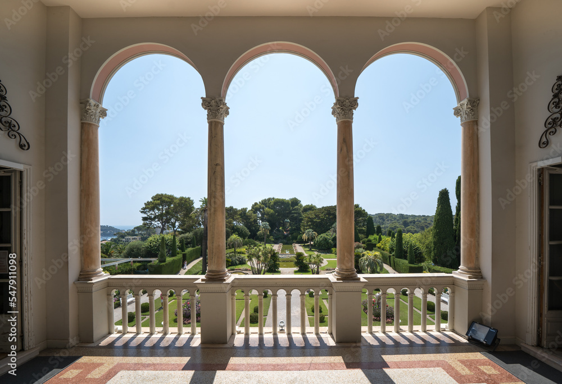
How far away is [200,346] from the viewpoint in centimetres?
593

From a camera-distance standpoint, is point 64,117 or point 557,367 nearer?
point 557,367

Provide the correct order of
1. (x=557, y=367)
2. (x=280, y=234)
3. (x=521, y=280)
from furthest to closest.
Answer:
(x=280, y=234)
(x=521, y=280)
(x=557, y=367)

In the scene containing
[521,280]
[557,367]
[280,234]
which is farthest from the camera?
[280,234]

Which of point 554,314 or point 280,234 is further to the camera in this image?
point 280,234

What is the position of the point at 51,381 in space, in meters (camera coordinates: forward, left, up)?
(4.72, 4.00, -3.31)

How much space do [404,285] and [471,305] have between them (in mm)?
1465

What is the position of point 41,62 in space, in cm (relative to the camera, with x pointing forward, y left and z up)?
(615, 546, 295)

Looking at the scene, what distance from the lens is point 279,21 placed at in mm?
6621

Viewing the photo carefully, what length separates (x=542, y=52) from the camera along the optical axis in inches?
225

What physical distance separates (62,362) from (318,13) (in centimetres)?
937

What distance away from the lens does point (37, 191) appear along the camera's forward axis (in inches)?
233

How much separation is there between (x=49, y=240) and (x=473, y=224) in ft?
32.2

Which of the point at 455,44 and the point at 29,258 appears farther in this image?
the point at 455,44

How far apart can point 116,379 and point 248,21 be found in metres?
7.99

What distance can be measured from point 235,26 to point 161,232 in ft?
194

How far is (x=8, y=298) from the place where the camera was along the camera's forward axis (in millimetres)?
5566

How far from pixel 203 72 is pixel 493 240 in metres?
7.84

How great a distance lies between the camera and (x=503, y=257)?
6.14m

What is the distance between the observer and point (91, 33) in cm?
661

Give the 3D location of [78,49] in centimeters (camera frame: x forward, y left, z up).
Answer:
(656, 491, 347)

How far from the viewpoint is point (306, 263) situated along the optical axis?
36.0 m

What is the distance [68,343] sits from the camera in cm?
595
